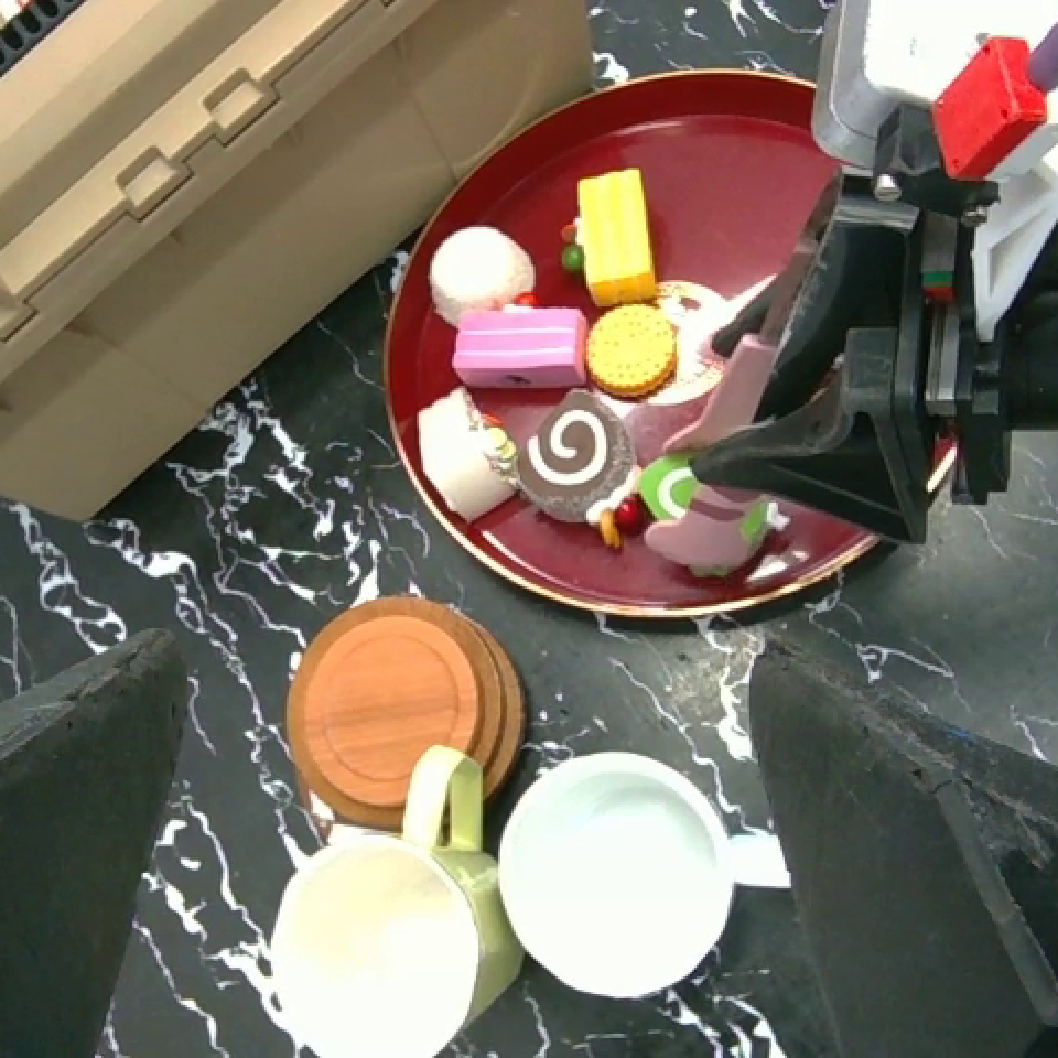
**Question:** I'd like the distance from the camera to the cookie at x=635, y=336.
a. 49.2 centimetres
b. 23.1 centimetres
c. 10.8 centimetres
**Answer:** a

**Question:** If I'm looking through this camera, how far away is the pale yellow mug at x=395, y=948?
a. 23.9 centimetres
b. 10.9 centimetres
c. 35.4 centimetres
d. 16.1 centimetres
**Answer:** c

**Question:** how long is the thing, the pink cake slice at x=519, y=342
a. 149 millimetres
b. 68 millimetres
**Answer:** b

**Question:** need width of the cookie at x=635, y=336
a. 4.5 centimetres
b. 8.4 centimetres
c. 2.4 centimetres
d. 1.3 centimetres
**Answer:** a

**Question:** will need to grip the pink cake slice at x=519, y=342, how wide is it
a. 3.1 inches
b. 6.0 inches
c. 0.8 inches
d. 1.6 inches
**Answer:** d

